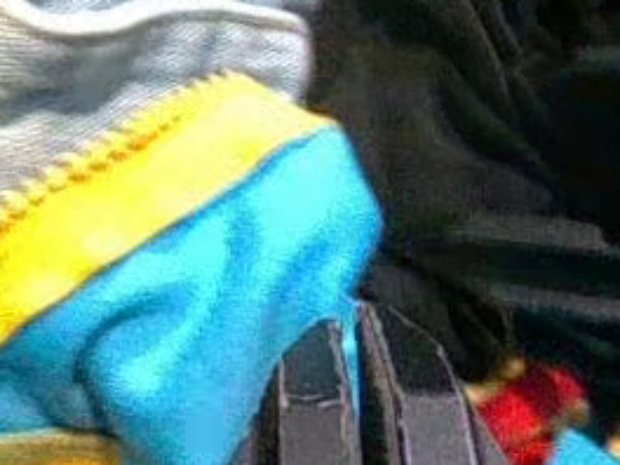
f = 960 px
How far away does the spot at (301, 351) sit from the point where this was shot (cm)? 9.8
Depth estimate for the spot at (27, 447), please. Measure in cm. 14.8
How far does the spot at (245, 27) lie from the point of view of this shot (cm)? 17.8
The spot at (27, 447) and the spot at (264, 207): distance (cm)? 5.3
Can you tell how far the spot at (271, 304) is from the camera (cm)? 14.4
